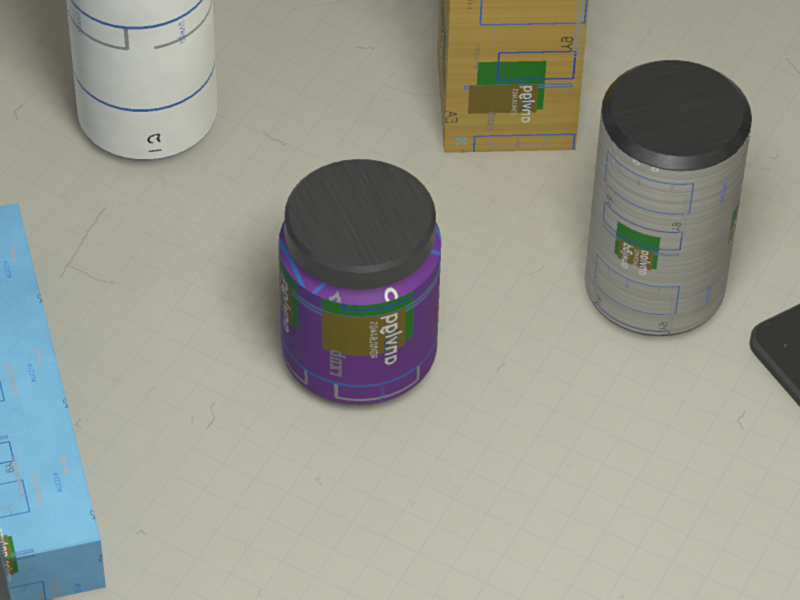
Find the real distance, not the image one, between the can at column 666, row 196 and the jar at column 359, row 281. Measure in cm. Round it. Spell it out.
fourteen centimetres
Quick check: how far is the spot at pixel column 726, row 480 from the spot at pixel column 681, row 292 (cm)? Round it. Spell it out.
nine centimetres
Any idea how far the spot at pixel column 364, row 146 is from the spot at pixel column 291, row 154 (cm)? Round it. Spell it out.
four centimetres
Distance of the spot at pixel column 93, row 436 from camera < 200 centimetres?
yes
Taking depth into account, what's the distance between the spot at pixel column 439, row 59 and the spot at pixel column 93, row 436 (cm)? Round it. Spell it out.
twenty-seven centimetres
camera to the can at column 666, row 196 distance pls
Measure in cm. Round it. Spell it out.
one hundred twenty-nine centimetres
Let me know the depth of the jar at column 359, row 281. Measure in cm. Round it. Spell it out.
one hundred twenty-seven centimetres
